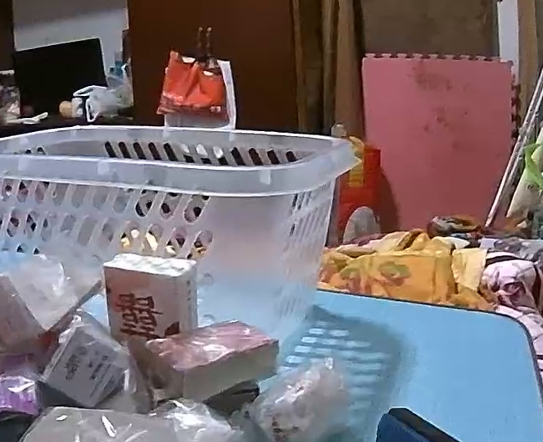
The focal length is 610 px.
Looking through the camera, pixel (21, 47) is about 3.40 metres away.
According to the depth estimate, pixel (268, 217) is 0.34 metres from the camera.
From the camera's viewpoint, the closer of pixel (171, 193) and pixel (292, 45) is pixel (171, 193).
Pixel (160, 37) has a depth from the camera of 2.68 metres.
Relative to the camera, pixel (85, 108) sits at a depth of 2.88 metres.
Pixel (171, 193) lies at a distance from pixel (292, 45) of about 2.30 metres.
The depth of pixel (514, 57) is 2.76 metres.
